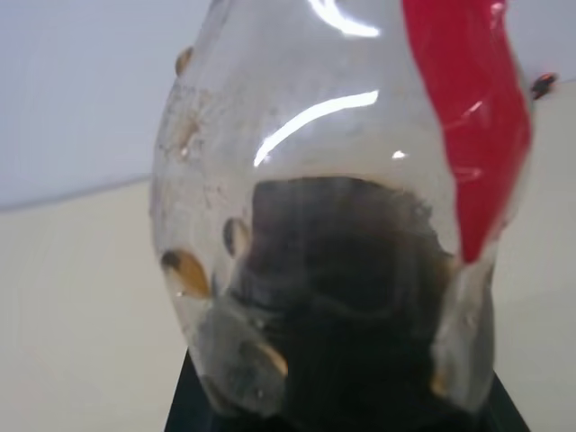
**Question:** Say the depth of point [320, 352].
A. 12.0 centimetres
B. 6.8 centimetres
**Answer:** B. 6.8 centimetres

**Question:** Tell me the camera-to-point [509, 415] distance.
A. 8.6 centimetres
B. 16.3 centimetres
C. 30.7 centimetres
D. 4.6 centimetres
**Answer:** D. 4.6 centimetres

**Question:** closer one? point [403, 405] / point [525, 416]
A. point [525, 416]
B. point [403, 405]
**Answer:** B. point [403, 405]

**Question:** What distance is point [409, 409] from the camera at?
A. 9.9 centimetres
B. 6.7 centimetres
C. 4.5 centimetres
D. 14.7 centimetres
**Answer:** C. 4.5 centimetres

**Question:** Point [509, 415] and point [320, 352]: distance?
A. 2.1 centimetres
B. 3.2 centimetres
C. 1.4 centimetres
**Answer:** B. 3.2 centimetres

